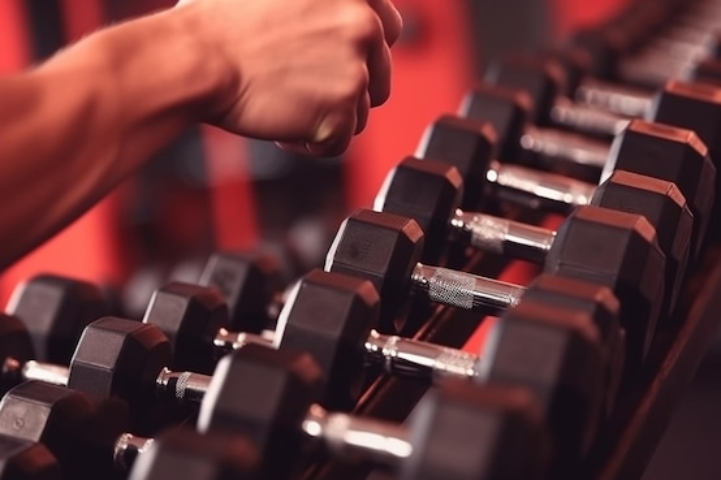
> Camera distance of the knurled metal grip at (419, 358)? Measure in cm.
173.2 centimeters
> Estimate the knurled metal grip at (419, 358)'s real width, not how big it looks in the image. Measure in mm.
29 millimeters
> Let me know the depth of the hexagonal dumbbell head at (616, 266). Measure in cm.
169.9 centimeters
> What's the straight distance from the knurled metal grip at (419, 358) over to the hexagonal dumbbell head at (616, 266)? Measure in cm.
18.6 centimeters
